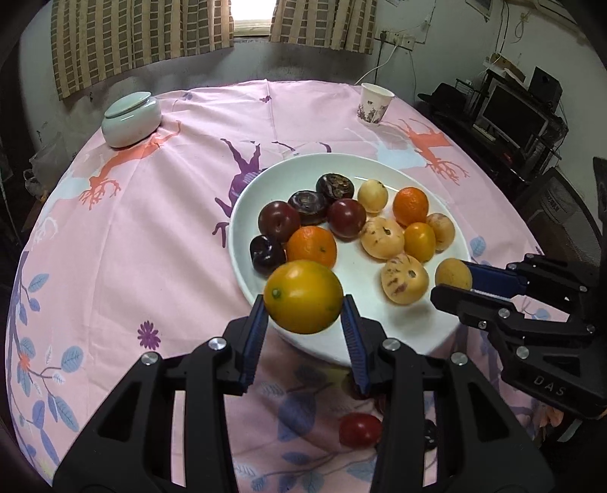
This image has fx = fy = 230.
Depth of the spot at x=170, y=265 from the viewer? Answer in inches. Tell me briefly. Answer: The z-distance from the camera to the spot at x=170, y=265 is 8.1 in.
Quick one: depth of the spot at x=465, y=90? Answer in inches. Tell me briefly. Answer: The spot at x=465, y=90 appears at a camera distance of 37.1 in.
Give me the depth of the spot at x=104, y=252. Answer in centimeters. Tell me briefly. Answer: The spot at x=104, y=252 lies at roughly 19.8 cm from the camera.
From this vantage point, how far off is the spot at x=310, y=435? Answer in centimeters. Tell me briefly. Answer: Along the camera's viewing axis, the spot at x=310, y=435 is 13.1 cm out.
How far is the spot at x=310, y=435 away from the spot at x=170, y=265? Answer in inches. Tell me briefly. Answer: A string stretched from the spot at x=310, y=435 to the spot at x=170, y=265 would measure 7.9 in.
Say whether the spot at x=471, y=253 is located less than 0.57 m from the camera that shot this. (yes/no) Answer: Yes
